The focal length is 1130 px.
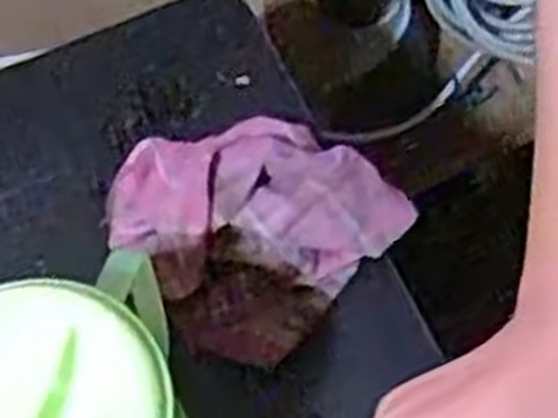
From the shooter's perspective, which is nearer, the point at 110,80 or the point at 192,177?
the point at 192,177

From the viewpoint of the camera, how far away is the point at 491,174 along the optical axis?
1.278 metres

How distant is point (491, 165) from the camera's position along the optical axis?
4.221 ft

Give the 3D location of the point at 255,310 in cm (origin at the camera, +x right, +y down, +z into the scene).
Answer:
(-1.3, 5.6, 63.8)

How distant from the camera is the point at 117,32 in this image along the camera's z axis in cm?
75.8

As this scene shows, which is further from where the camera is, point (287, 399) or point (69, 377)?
point (287, 399)

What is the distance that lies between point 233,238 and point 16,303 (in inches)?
7.56

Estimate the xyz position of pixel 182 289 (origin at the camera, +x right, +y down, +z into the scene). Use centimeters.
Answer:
(-5.2, 4.4, 62.6)

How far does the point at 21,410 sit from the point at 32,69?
1.221 feet

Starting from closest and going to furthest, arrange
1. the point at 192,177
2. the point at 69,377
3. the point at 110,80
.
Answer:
the point at 69,377, the point at 192,177, the point at 110,80

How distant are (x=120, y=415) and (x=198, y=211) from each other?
0.638 ft

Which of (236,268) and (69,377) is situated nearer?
(69,377)

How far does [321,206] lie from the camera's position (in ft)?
2.031

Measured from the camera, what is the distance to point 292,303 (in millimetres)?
643

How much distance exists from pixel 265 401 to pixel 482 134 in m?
0.785

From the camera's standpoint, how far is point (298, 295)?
0.642 meters

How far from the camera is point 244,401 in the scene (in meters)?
0.634

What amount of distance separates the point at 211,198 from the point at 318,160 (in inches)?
2.54

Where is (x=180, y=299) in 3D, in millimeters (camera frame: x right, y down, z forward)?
(-53, 49, 627)

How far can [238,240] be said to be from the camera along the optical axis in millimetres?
622

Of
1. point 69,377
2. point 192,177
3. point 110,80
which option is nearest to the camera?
point 69,377

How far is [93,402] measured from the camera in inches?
17.08
